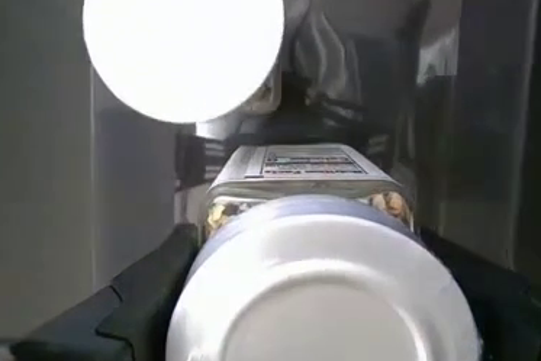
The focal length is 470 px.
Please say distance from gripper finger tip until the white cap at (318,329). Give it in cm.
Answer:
4.3
